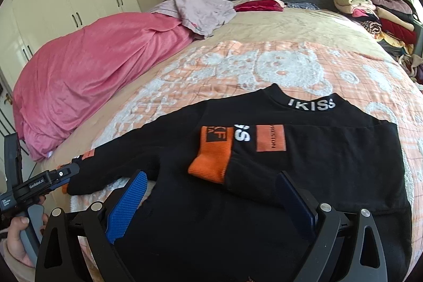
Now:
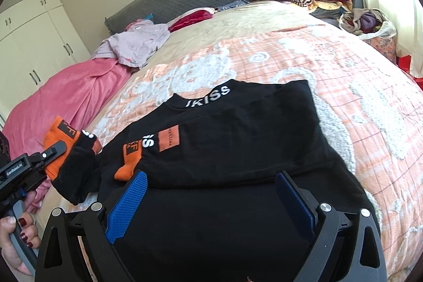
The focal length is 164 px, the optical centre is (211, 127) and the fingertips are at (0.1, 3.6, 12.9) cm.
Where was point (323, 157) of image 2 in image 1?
[402, 204]
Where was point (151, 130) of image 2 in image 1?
[241, 118]
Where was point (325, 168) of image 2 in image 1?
[400, 213]
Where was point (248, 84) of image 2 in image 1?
[351, 106]
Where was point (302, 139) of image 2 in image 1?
[392, 182]
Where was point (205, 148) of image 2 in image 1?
[317, 166]
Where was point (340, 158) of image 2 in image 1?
[410, 208]
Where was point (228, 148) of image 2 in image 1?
[338, 172]
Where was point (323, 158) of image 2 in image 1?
[402, 205]
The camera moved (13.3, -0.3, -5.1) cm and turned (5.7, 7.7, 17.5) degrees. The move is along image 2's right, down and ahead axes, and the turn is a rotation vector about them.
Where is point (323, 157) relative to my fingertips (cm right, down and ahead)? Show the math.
In image 1: (402, 204)
Lens distortion: too large to triangulate
Depth by eye ≈ 15.3 cm
Right of the camera ≈ 12.8 cm
Down from the camera ≈ 3.4 cm
From the fingertips = (right, down, depth) - fingertips = (12.8, 3.4, 15.3) - (0.1, 3.6, 12.9) = (12.7, -0.2, 2.4) cm
Is that point where the fingertips would close? no
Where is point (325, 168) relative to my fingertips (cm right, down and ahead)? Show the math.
In image 1: (400, 213)
Lens distortion: too large to triangulate
Depth by eye ≈ 14.8 cm
Right of the camera ≈ 12.9 cm
Down from the camera ≈ 4.6 cm
From the fingertips = (right, down, depth) - fingertips = (12.9, 4.6, 14.8) - (0.1, 3.6, 12.9) = (12.8, 1.0, 1.9) cm
Is that point where the fingertips would close? no
